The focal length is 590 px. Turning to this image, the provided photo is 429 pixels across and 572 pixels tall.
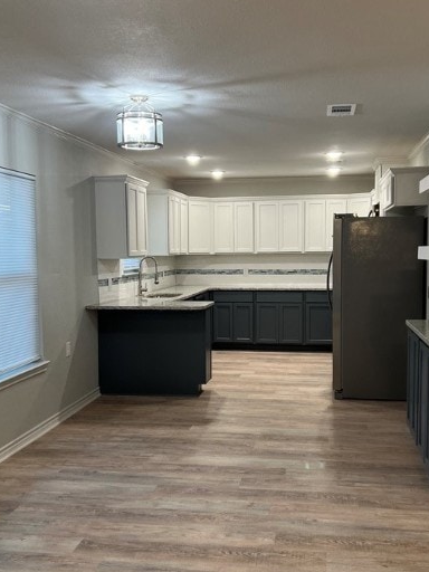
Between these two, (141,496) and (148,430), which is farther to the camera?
(148,430)

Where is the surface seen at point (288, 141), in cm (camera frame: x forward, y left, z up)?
(572, -72, 139)

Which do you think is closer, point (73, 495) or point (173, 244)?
point (73, 495)

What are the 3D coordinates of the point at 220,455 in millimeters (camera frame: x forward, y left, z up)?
(4205, -44, -1204)

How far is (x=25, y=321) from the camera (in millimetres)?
4539

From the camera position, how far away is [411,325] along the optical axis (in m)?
4.27

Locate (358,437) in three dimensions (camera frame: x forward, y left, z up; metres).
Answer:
(4.58, -1.12, -1.18)

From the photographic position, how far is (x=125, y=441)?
14.9 feet

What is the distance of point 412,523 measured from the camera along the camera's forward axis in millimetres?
3130

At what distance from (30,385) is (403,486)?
278cm

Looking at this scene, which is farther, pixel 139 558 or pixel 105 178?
pixel 105 178

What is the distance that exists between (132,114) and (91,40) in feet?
2.48

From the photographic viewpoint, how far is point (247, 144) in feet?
19.3

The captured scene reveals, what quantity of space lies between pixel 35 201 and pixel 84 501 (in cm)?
234

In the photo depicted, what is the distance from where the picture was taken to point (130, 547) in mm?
2914

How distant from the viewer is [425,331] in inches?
155

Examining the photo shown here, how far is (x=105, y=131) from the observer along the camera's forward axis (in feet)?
16.7

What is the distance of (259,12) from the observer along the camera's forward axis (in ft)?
8.47

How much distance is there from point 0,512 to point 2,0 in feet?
8.57

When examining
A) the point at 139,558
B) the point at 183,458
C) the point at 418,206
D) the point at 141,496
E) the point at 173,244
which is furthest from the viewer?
the point at 173,244

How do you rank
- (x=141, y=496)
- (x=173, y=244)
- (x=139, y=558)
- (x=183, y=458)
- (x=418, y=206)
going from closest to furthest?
(x=139, y=558) < (x=141, y=496) < (x=183, y=458) < (x=418, y=206) < (x=173, y=244)

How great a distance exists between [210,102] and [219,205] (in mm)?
4598

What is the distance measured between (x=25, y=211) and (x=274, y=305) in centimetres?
439
